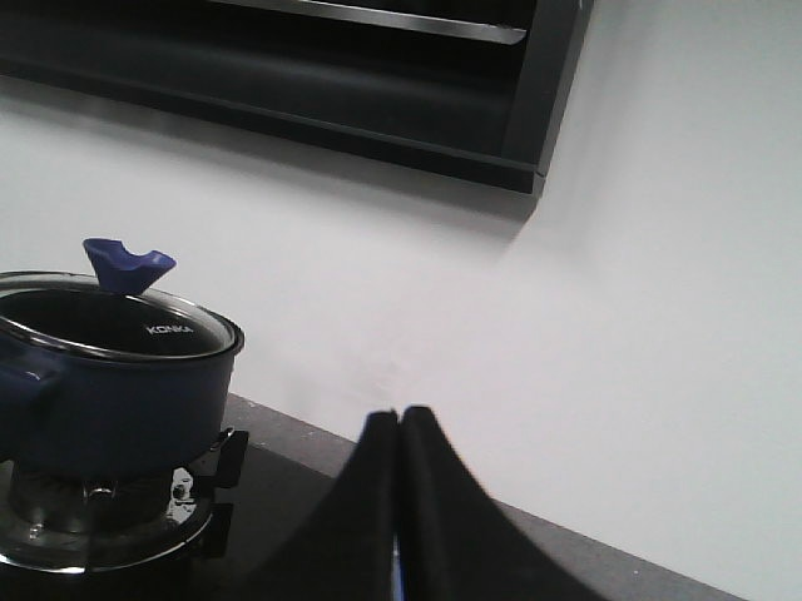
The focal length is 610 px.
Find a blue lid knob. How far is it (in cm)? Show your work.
Position in the image: (123, 272)
Endpoints: (118, 293), (129, 253)
Apparent size = √((129 − 118)² + (293 − 253)²) = 41 px
Physical size ≈ 3.0 cm
Distance = focal length × physical size / apparent size = 610 × 3.0 / 41 = 44.6 cm
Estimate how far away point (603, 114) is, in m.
0.569
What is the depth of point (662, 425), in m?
0.569
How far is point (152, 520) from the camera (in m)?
0.450
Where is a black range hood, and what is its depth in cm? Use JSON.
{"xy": [441, 87], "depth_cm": 59.7}
